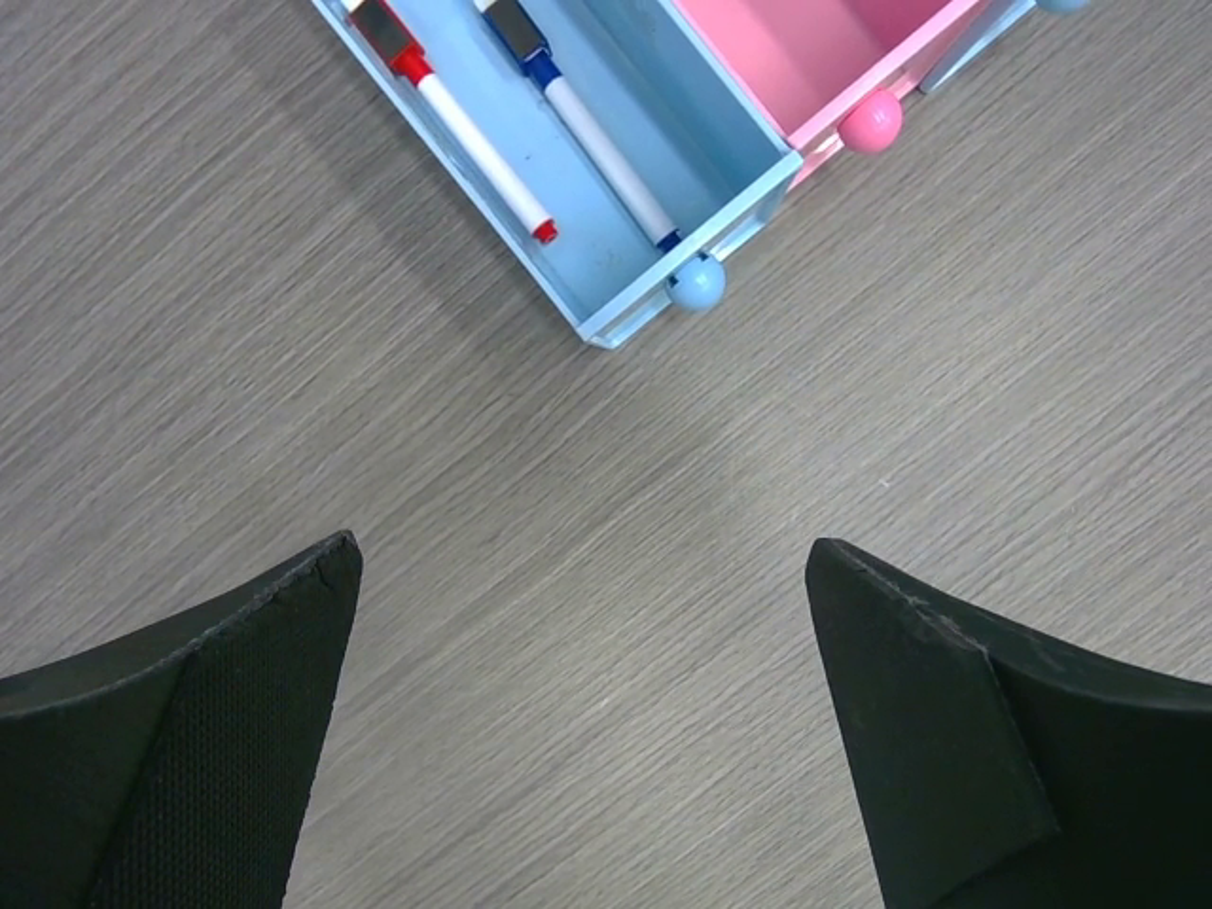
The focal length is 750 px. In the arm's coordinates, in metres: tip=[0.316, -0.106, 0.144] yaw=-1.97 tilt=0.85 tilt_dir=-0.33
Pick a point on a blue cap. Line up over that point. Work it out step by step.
Blue cap: pixel (516, 31)
Spot straight below the gripper: (620, 497)
Error right in the picture: about -0.034 m
Error up in the picture: about 0.160 m
Picture right, in the arm's axes = (cos(yaw), sin(yaw)) = (cos(-1.97), sin(-1.97)) = (-0.389, -0.921)
Picture up, in the arm's axes = (-sin(yaw), cos(yaw)) = (0.921, -0.389)
Move = error right * picture right + error up * picture up = -0.034 * (-0.389, -0.921) + 0.160 * (0.921, -0.389) = (0.161, -0.031) m
Goal = tip + move = (0.316, -0.106) + (0.161, -0.031) = (0.477, -0.137) m
Length of the move = sqrt(0.161^2 + (-0.031)^2) = 0.164 m
Already lined up (within 0.02 m)? 0.164 >= 0.02, so no
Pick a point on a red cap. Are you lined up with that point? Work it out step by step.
Red cap: pixel (392, 38)
Spot straight below the gripper: (620, 497)
Error right in the picture: about -0.079 m
Error up in the picture: about 0.161 m
Picture right, in the arm's axes = (cos(yaw), sin(yaw)) = (cos(-1.97), sin(-1.97)) = (-0.389, -0.921)
Picture up, in the arm's axes = (-sin(yaw), cos(yaw)) = (0.921, -0.389)
Move = error right * picture right + error up * picture up = -0.079 * (-0.389, -0.921) + 0.161 * (0.921, -0.389) = (0.179, 0.010) m
Goal = tip + move = (0.316, -0.106) + (0.179, 0.010) = (0.495, -0.096) m
Length of the move = sqrt(0.179^2 + 0.010^2) = 0.179 m
Lined up (within 0.02 m)? 0.179 >= 0.02, so no
